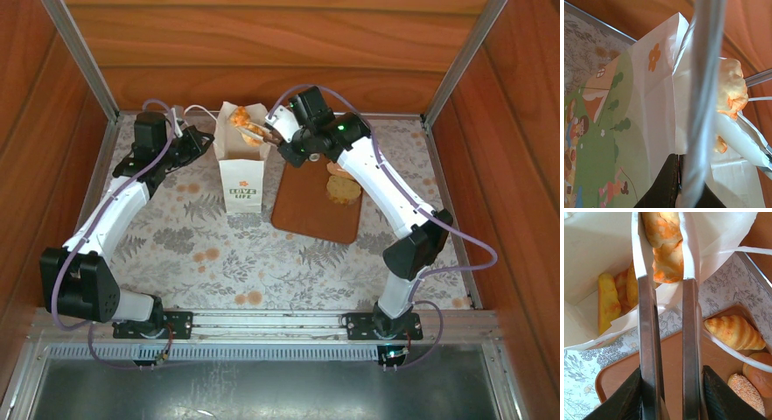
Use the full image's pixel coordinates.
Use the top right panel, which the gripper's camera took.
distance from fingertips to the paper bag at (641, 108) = 0.078 m.
